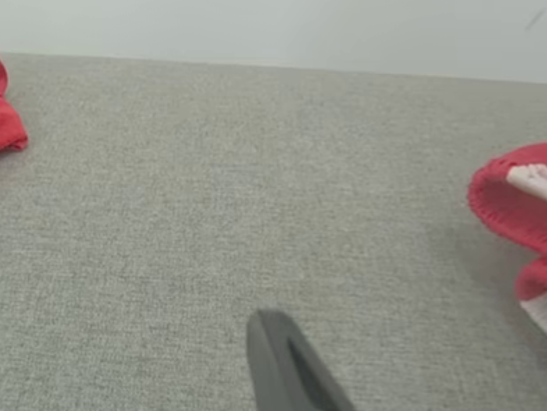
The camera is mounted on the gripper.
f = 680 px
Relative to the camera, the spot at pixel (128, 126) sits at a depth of 34.6 centimetres.
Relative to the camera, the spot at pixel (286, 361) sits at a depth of 9.9 centimetres.
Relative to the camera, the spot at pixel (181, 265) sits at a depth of 25.0 centimetres.
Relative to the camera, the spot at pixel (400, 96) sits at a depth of 41.6 centimetres.
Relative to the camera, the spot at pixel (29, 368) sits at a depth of 20.0 centimetres.
